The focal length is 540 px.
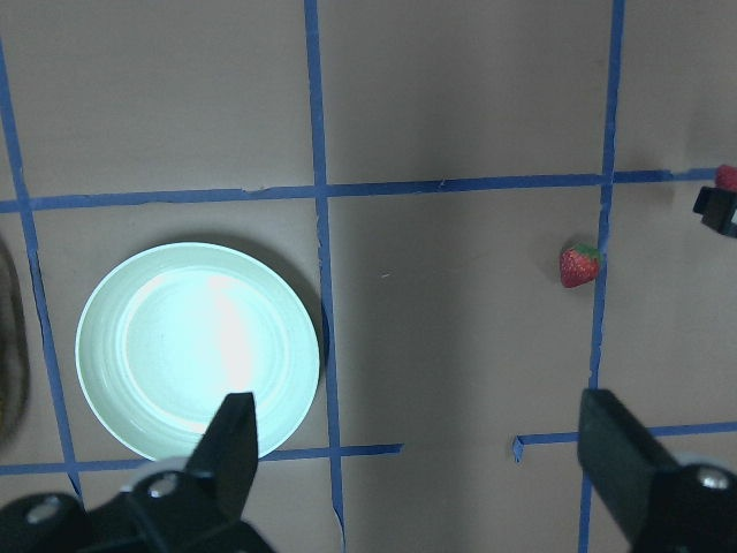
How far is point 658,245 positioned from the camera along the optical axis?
47.0cm

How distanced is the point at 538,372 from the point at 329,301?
20.1 centimetres

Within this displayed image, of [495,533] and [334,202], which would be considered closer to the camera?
[334,202]

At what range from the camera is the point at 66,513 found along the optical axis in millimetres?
93

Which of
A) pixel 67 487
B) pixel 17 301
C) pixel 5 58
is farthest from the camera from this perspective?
pixel 67 487

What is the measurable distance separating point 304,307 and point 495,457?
23.1cm

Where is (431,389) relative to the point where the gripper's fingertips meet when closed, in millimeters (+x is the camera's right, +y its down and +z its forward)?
(37, 66, 330)

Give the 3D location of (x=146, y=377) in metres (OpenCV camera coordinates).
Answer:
(-0.201, 0.089, 0.467)

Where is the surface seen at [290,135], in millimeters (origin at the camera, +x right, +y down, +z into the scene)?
(-70, -113, 435)

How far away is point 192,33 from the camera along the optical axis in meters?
0.42

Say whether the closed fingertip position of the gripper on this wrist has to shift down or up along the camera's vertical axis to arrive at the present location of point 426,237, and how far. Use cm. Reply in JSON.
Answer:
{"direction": "up", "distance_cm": 7.0}

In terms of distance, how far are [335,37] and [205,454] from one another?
0.38 metres

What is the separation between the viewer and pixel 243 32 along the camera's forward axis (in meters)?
0.42

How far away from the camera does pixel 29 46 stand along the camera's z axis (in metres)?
0.41

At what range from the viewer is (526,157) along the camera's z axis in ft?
1.47

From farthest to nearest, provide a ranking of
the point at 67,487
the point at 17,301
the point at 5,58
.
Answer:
1. the point at 67,487
2. the point at 17,301
3. the point at 5,58

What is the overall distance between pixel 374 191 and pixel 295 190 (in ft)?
0.22

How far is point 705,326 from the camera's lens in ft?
1.61

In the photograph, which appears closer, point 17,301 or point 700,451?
point 17,301

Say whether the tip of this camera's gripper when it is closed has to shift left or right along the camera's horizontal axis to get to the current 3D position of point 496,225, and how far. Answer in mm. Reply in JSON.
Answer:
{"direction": "right", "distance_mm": 90}

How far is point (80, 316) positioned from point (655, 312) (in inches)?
19.91

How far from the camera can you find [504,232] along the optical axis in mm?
460

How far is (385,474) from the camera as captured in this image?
506 mm

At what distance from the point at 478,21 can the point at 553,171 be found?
0.441 feet

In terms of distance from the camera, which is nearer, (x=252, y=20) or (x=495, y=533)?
(x=252, y=20)

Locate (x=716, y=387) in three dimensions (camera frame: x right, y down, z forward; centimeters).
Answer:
(31.9, 10.6, 50.4)

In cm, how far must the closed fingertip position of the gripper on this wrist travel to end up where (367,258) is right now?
30.6
